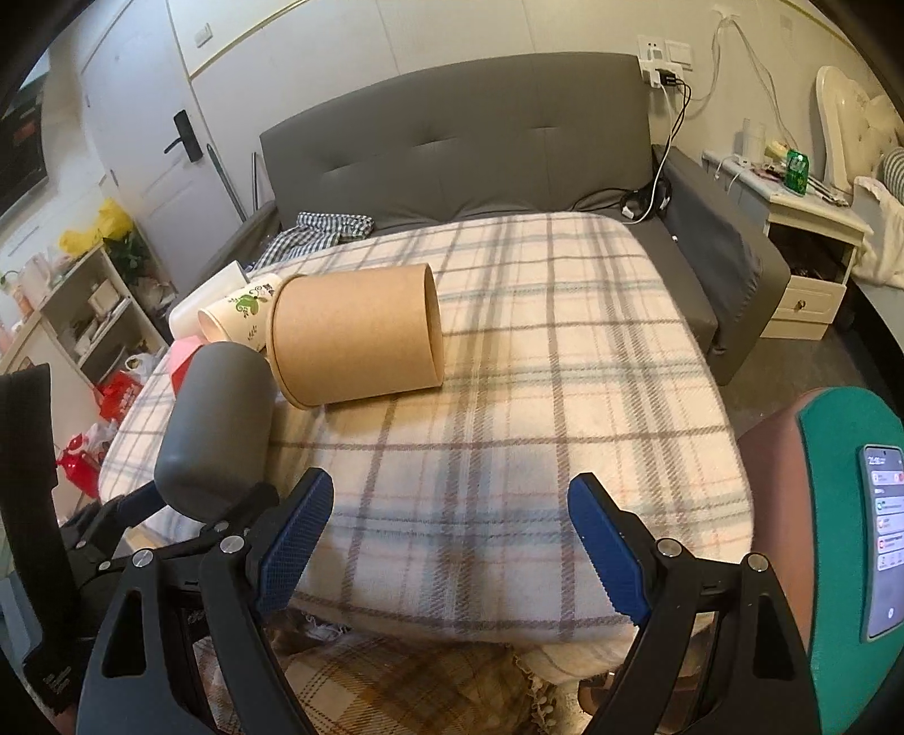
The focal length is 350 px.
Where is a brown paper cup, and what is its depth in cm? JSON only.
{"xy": [353, 335], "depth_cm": 17.1}
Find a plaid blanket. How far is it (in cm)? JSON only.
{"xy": [576, 366], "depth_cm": 20.7}
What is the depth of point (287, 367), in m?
0.174
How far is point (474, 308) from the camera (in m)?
0.267
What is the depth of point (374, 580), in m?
0.144
